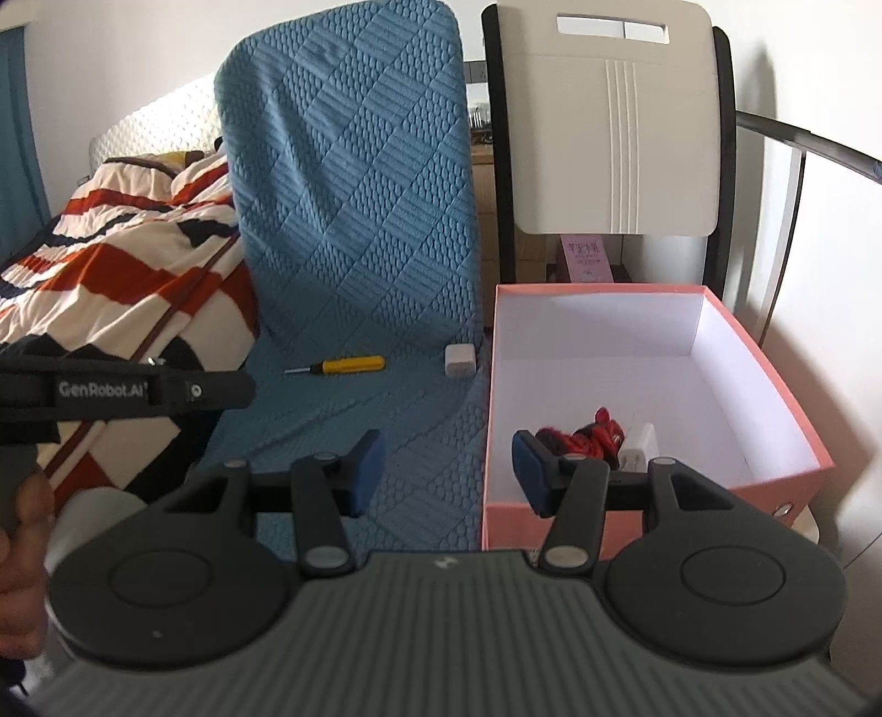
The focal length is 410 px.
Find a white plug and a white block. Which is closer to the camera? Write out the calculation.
White plug: pixel (640, 444), depth ≈ 36.0 cm
White block: pixel (458, 359), depth ≈ 56.7 cm
Comparison: 36.0 < 56.7
Closer to the camera: white plug
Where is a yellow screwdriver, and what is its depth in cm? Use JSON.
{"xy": [345, 365], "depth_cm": 60.2}
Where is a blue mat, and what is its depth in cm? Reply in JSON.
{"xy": [353, 221], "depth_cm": 53.8}
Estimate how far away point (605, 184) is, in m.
0.472
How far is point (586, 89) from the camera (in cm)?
41.7
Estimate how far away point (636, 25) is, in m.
0.369
